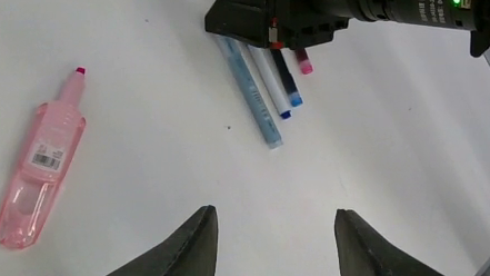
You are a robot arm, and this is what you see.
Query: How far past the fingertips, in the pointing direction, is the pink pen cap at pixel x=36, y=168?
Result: 6.7 cm
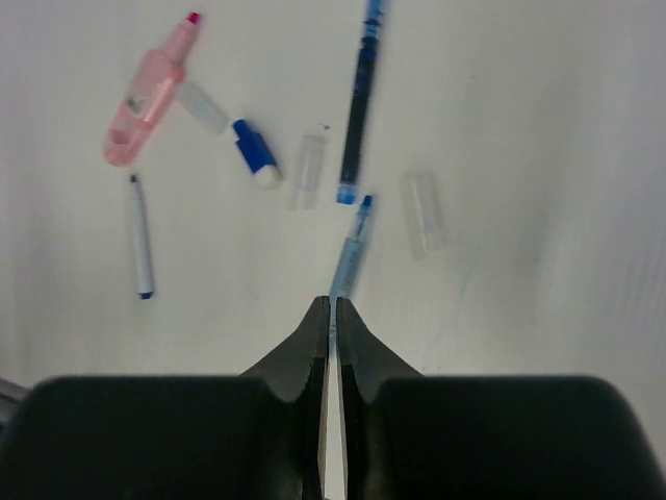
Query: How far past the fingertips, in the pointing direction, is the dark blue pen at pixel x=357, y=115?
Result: 11.2 cm
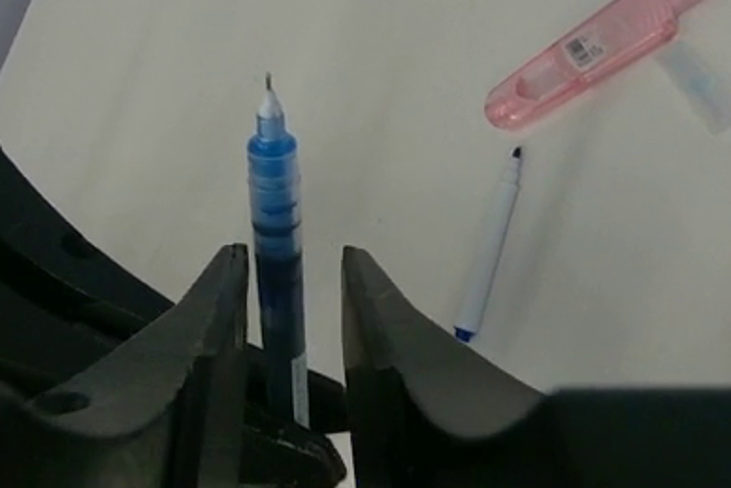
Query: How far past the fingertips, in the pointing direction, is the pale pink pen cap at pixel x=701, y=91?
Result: 12.6 cm
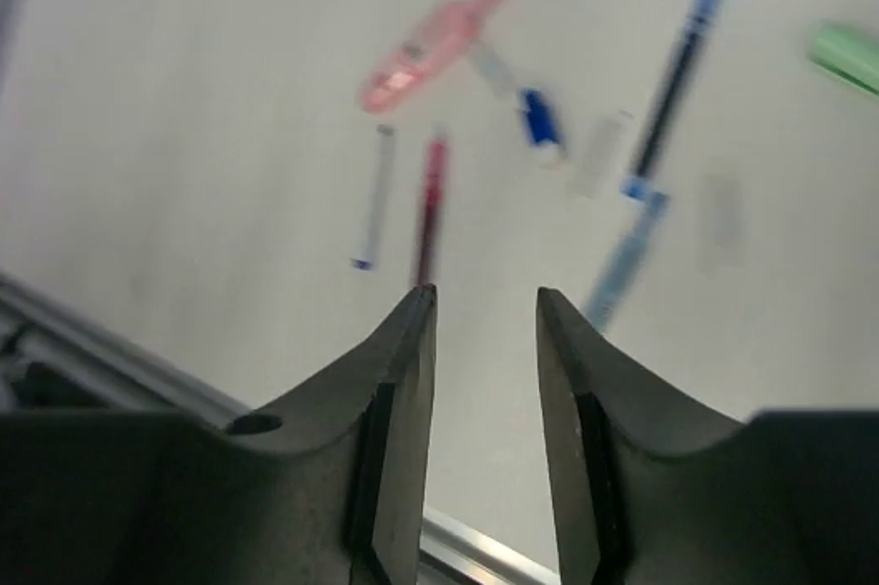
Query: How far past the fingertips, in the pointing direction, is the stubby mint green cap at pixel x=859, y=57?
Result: 14.6 cm
